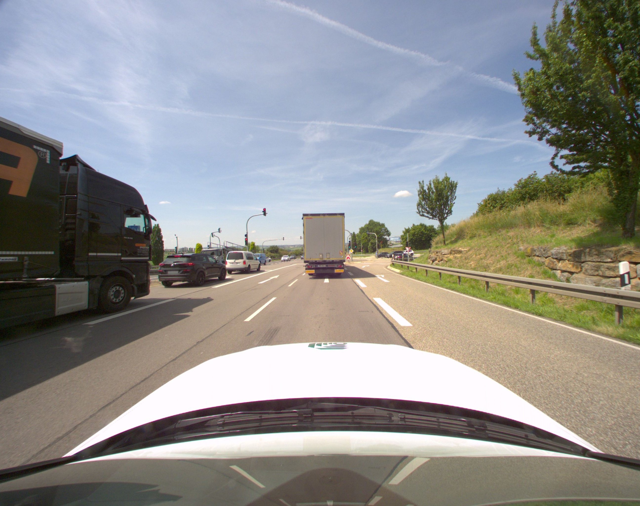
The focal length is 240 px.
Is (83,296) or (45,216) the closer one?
(45,216)

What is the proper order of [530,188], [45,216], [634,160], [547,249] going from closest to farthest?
[45,216] → [634,160] → [547,249] → [530,188]

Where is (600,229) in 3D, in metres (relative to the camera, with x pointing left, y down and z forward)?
(-10.13, -0.79, 8.79)

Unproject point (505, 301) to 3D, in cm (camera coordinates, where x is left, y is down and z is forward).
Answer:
(-529, 142, 699)

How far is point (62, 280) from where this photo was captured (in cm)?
590

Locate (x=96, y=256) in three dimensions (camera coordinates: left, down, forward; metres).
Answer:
(5.81, 0.12, 6.10)

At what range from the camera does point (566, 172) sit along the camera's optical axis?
23.1 feet

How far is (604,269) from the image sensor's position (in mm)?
6736

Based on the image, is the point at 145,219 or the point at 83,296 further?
the point at 145,219

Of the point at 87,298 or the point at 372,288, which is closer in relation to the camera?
the point at 87,298

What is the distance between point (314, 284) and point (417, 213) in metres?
11.7

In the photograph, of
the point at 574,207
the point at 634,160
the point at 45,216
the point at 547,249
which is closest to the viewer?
the point at 45,216

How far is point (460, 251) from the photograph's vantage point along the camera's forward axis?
15.9 metres

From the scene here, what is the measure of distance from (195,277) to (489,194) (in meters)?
21.2

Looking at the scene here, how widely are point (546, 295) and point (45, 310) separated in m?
13.1

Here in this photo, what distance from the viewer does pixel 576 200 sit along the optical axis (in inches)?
421

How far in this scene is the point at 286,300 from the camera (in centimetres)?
800

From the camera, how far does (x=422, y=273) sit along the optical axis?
57.7 ft

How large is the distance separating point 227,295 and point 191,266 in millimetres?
3727

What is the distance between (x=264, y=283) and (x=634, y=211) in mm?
14899

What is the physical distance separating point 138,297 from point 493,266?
14.6 metres

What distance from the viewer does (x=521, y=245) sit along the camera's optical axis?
11.4 m

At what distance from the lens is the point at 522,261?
33.7ft
